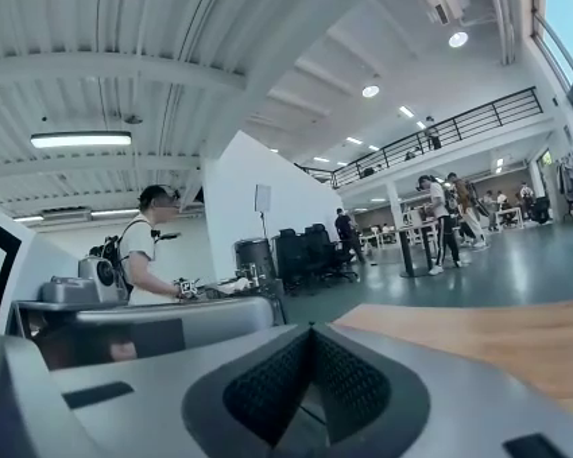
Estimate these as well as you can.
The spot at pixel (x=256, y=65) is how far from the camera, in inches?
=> 64.1in
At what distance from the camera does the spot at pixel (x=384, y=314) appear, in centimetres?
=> 83.2cm
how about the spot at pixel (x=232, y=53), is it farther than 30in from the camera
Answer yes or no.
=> yes
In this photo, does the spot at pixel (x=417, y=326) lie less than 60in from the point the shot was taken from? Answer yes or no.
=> yes
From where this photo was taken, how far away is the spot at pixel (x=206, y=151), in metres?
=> 3.015m
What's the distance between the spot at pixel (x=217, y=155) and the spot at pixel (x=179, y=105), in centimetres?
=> 104.7cm
